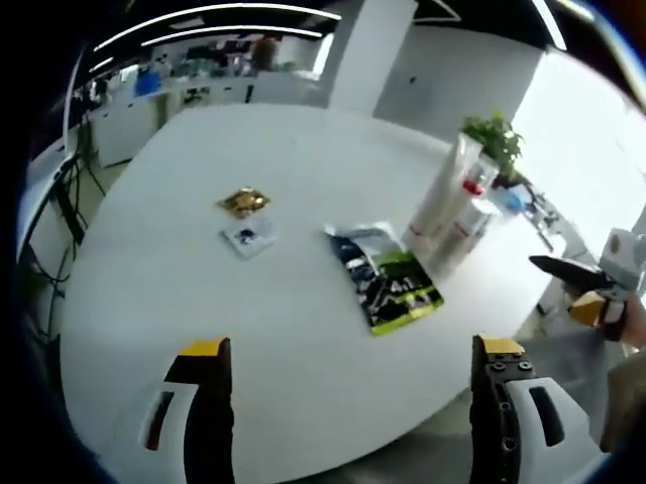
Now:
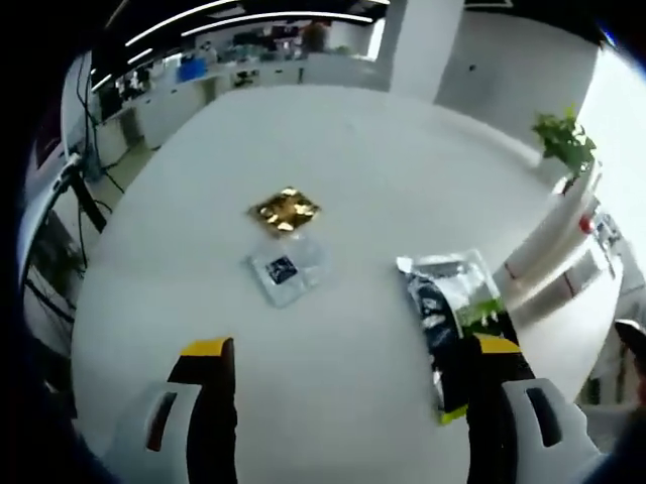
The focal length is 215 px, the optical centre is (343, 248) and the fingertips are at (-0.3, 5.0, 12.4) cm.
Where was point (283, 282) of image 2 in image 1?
[248, 243]
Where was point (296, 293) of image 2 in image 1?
[257, 249]
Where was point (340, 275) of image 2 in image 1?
[287, 237]
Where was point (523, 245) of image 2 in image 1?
[418, 208]
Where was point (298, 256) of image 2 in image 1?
[257, 228]
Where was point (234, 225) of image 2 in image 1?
[206, 213]
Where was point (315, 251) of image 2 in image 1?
[269, 225]
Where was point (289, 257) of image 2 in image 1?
[251, 229]
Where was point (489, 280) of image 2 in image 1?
[398, 240]
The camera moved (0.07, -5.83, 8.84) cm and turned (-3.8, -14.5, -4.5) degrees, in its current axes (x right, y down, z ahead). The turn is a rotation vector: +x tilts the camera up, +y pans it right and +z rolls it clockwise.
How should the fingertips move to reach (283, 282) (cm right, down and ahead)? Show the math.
In image 1: (248, 243)
Lens distortion: small
Without the rotation = (248, 243) rotated by (3.8, 14.5, 4.5) degrees = (308, 225)
Parallax in y = 225 - 282 = -57 px
Pixels from centre = 225 - 248 = -23 px
Depth = (focal length * move down - pixels from centre * move ahead) / parallax = (215 * (-5.83) - (-23) * 8.84) / (-57) = (-1253.45 - (-203.32)) / (-57) = -1050.13 / (-57) = 18.4 cm
Right of the camera: about -5.4 cm
Down from the camera: about 3.1 cm
Offset = (right, down, depth) - fingertips = (-5.4, 3.1, 18.4) - (-0.3, 5.0, 12.4) = (-5.1, -1.9, 6.0) cm
If I closed now, would that point be between the fingertips? no
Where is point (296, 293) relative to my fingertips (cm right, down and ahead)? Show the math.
In image 1: (257, 249)
Lens distortion: small
Without the rotation = (257, 249) rotated by (3.8, 14.5, 4.5) degrees = (316, 231)
Parallax in y = 231 - 293 = -62 px
Pixels from centre = 231 - 248 = -17 px
Depth = (focal length * move down - pixels from centre * move ahead) / parallax = (215 * (-5.83) - (-17) * 8.84) / (-62) = (-1253.45 - (-150.28)) / (-62) = -1103.17 / (-62) = 17.8 cm
Right of the camera: about -4.1 cm
Down from the camera: about 3.9 cm
Offset = (right, down, depth) - fingertips = (-4.1, 3.9, 17.8) - (-0.3, 5.0, 12.4) = (-3.8, -1.1, 5.4) cm
If I closed now, would that point be between the fingertips? no
